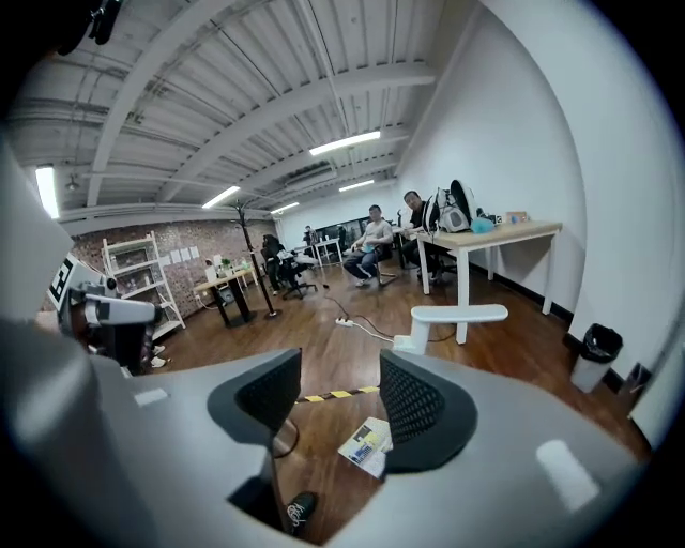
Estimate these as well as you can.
(1) Compared with point <373, 402>, is point <265, 191> closer to the camera?
A) No B) Yes
Solution: A)
(2) Which object has the greater depth, point <425, 293> or point <285, 203>?
A) point <425, 293> B) point <285, 203>
Solution: B)
(3) Checking: how far is point <350, 284> from my camera right now?
A) 1 foot B) 2 feet C) 5 feet D) 9 feet
Solution: D)
(4) How far is point <417, 146> from where the picture was taken?
A) 5 feet B) 2 feet C) 9 feet D) 3 feet
Solution: C)
